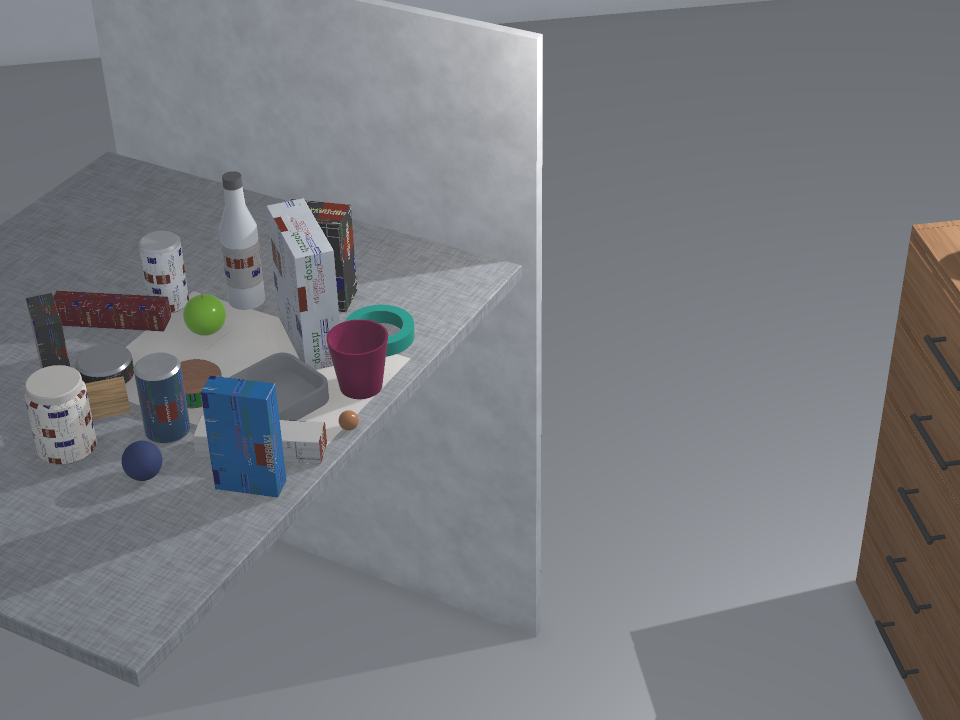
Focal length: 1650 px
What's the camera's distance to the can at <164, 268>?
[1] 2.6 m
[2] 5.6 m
1

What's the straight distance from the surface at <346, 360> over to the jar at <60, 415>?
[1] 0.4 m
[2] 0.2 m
1

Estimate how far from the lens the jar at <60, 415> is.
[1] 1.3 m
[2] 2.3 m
2

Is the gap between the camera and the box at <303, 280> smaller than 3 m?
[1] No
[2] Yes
2

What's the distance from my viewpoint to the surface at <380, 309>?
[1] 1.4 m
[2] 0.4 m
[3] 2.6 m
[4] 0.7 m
3

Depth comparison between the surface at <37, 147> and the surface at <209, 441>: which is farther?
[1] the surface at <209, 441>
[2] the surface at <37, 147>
2

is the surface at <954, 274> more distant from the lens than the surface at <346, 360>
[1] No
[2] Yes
2

